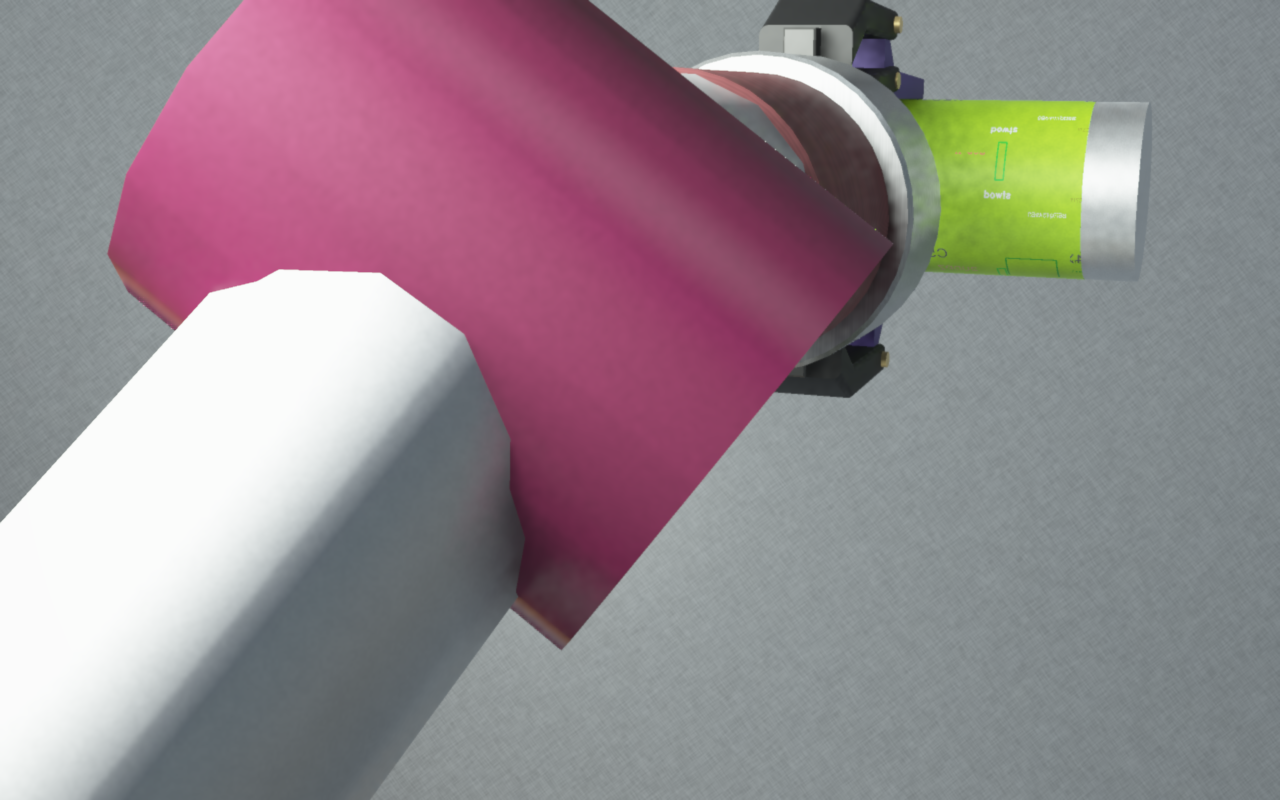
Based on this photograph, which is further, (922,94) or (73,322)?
(73,322)

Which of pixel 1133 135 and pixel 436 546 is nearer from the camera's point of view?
pixel 436 546

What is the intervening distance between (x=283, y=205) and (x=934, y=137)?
0.298 m

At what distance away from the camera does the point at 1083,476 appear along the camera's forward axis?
1444 mm

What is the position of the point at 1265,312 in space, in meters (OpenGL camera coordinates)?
(0.558, 0.078, -1.456)

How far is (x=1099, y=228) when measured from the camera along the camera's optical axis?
465 millimetres

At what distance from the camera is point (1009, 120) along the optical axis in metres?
0.476

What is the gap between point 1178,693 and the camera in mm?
1428

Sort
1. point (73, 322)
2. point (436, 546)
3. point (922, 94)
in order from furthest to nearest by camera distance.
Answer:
point (73, 322) > point (922, 94) > point (436, 546)

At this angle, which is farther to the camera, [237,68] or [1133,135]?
[1133,135]

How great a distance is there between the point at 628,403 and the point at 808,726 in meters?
1.254

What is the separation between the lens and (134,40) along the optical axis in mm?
1478

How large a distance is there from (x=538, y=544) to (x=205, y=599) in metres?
0.047

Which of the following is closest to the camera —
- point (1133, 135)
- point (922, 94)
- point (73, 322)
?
point (1133, 135)

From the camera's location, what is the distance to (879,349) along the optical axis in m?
0.460

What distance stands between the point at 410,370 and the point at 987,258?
30.4 centimetres

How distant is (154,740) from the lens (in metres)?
0.192

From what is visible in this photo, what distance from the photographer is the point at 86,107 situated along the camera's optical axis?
147.3 cm

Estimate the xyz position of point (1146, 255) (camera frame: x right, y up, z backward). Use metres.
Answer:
(0.453, 0.129, -1.460)

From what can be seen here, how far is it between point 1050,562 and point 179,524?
1.312 meters

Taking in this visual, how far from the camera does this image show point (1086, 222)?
0.465m

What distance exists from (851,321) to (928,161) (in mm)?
45

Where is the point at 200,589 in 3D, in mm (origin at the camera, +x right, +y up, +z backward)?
(-54, -23, -199)
